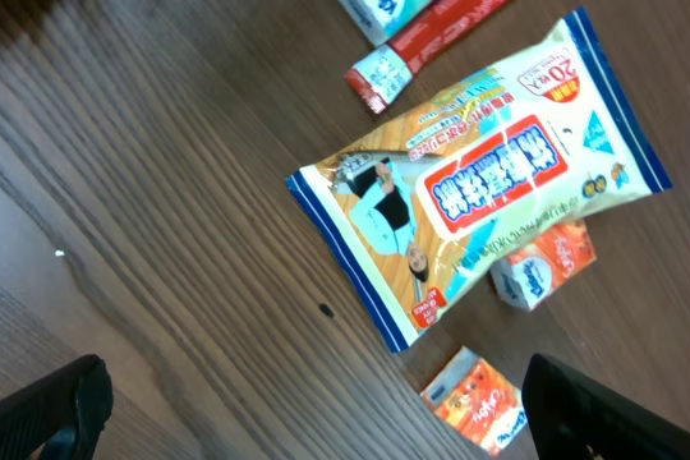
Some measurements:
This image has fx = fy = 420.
Question: If a vertical line through the gripper splits the frame and I delete the piece holding the orange packet seen at 472,396, is it the right or left piece that gets deleted?
Answer: right

Question: Is the claim 'the snack bag seen at 519,153 is not on the left side of the photo' correct?
Answer: yes

